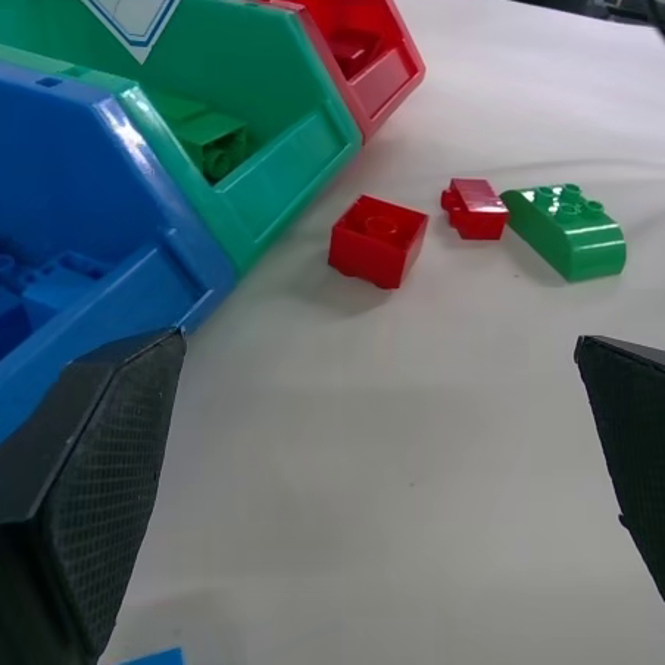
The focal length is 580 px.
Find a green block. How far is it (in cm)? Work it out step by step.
Pixel: (568, 227)
Opposite edges: (529, 190), (617, 274)
Apparent span = sqrt((617 - 529)**2 + (274 - 190)**2) = 122 px
Physical span ~ 5.7 cm
Depth = focal length * physical span / apparent span = 580 * 5.7 / 122 = 27.1 cm
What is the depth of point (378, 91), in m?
0.313
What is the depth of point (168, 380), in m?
0.094
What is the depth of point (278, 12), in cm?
24.7
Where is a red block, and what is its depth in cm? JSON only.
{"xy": [378, 234], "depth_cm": 23.1}
